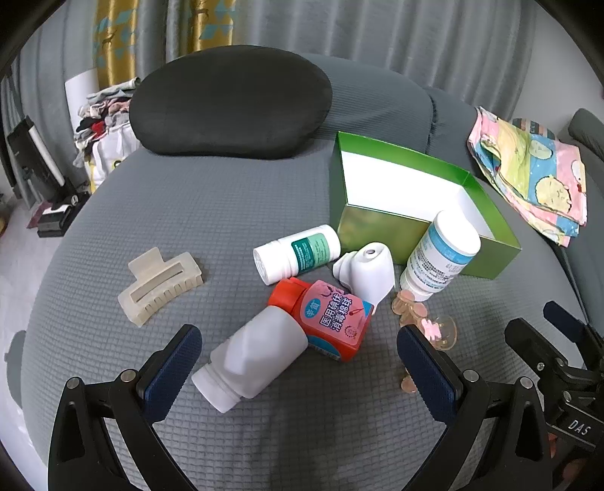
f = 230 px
what's the real distance the spot at pixel (211,123) to the spot at pixel (181,226)
Use millimetres.
=> 201 millimeters
How far back from the lens is the spot at pixel (251,147) in millimetres?
=> 353 millimeters
Depth to the spot at pixel (335,123), please. Use millimetres.
=> 498 millimeters
From the viewpoint of this shot, is the spot at pixel (211,123) under 440 millimeters away? Answer yes or no.
=> yes
